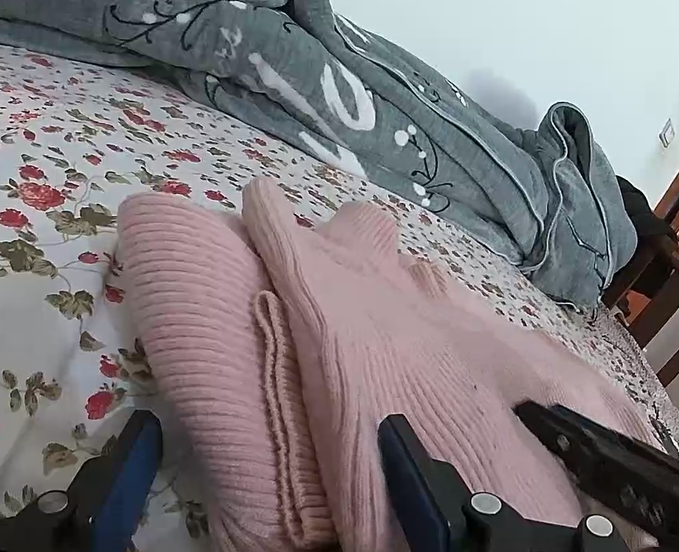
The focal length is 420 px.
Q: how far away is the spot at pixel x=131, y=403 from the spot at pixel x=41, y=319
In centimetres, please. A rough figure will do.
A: 4 cm
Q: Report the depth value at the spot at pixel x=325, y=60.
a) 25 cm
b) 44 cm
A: b) 44 cm
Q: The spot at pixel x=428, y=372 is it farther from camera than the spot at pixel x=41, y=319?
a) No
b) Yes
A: b) Yes
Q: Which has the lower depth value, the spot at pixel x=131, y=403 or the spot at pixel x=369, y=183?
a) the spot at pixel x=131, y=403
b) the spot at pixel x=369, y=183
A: a) the spot at pixel x=131, y=403
